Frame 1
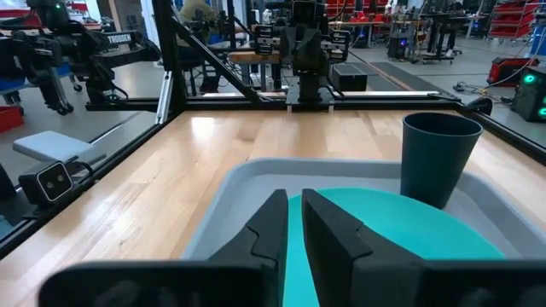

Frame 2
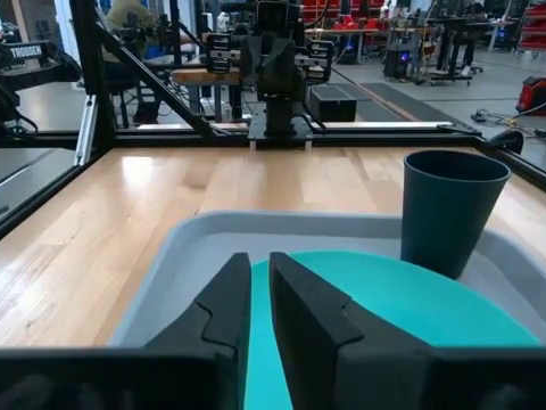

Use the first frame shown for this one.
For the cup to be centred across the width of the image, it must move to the left.
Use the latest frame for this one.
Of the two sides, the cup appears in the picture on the right.
